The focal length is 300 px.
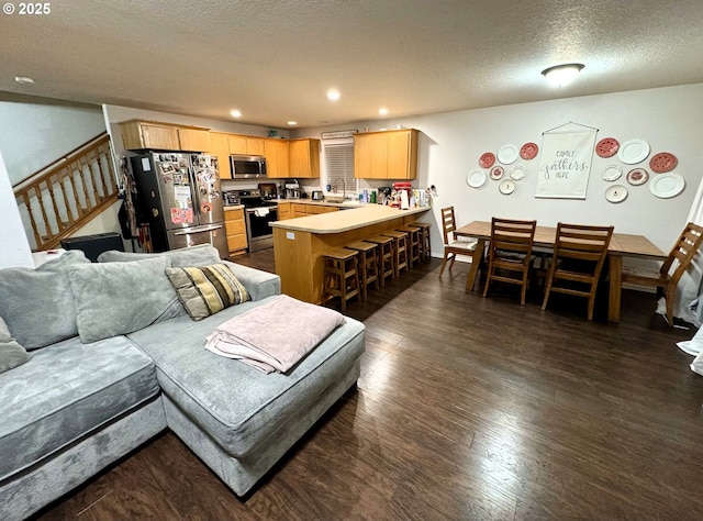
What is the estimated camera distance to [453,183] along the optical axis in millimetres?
4883

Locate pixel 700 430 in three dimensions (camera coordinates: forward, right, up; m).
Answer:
(1.73, 2.05, -1.00)

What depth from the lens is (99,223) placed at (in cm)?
451

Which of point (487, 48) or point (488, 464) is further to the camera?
point (487, 48)

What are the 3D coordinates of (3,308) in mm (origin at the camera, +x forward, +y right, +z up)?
(1607, -1892, -260)

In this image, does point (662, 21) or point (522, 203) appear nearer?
point (662, 21)

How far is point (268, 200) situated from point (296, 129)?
5.98 ft

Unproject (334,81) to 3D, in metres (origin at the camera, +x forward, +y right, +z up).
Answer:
(3.08, -0.18, 1.86)

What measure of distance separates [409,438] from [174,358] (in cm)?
138

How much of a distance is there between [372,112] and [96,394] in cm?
477

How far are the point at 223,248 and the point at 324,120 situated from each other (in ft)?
9.72

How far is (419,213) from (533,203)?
1752 mm

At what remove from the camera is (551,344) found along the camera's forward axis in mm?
2623

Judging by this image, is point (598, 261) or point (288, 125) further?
point (288, 125)

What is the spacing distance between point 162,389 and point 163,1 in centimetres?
214

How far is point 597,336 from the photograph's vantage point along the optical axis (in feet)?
8.99

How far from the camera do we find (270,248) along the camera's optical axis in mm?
6094

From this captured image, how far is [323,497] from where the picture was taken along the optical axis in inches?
54.2

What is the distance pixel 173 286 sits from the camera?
209 cm

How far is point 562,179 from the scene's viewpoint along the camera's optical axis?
405 cm

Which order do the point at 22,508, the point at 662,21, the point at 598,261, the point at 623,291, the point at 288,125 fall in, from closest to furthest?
1. the point at 22,508
2. the point at 662,21
3. the point at 598,261
4. the point at 623,291
5. the point at 288,125

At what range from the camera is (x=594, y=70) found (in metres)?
2.79

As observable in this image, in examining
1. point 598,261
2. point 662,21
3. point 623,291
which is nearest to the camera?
point 662,21
